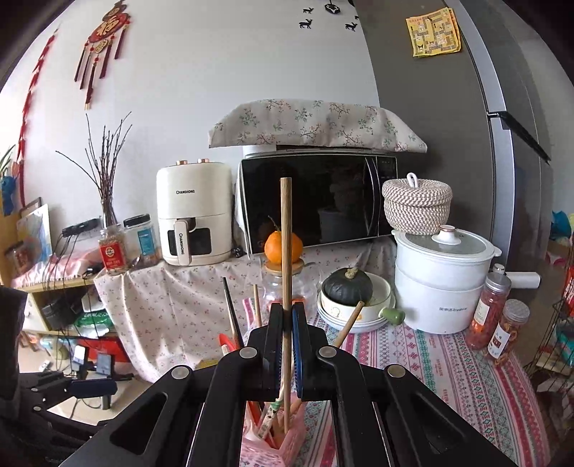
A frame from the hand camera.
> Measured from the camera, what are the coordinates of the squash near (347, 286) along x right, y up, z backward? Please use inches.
[4.5, -2.5, -16.2]
